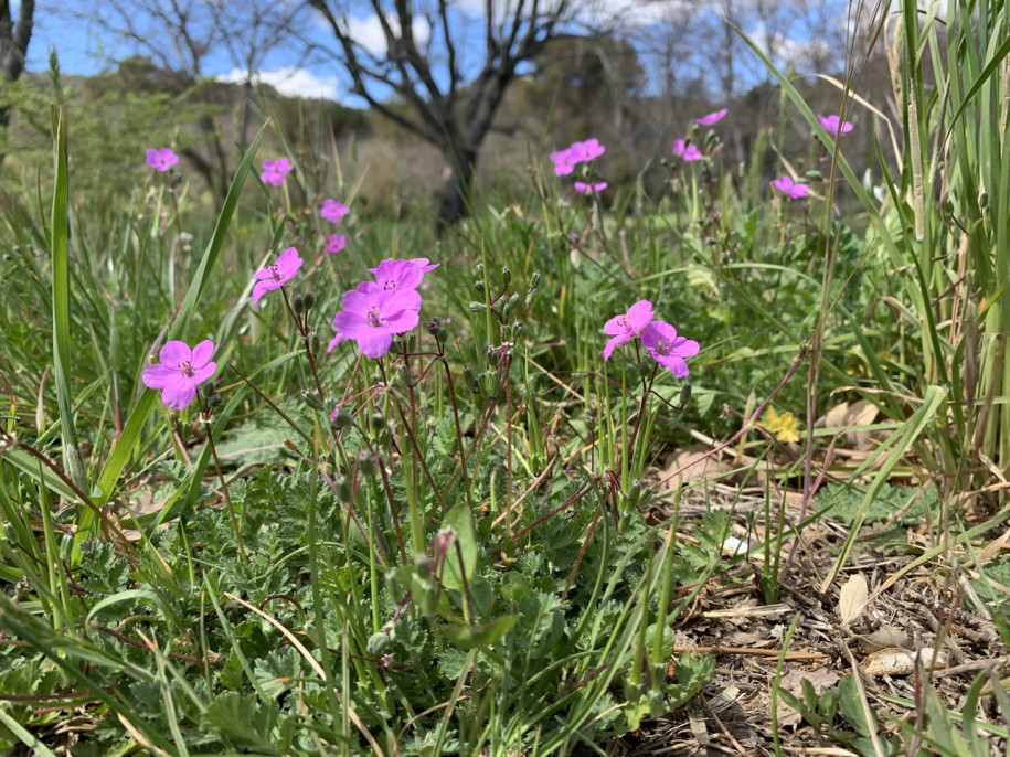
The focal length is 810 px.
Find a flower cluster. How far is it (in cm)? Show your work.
Pixel: (382, 306)
Edges: (331, 349), (424, 257)
Span in pixels = sqrt((424 - 331)**2 + (349 - 257)**2) = 131 px
Physical span ~ 5.0 cm
Distance = focal length * physical span / span in pixels = 810 * 5.0 / 131 = 30.9 cm
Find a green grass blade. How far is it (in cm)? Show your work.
Pixel: (178, 329)
Edges: (102, 504), (264, 124)
Span in pixels = sqrt((264 - 102)**2 + (504 - 124)**2) = 413 px
Physical span ~ 20.0 cm
Distance = focal length * physical span / span in pixels = 810 * 20.0 / 413 = 39.2 cm
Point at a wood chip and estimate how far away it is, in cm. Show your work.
Pixel: (900, 661)
Edges: (862, 664), (946, 657)
Span in pixels = sqrt((946 - 862)**2 + (664 - 657)**2) = 84 px
Physical span ~ 3.8 cm
Distance = focal length * physical span / span in pixels = 810 * 3.8 / 84 = 36.6 cm
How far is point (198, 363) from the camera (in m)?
0.34
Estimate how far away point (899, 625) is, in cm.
38.0
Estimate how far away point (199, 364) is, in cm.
33.7
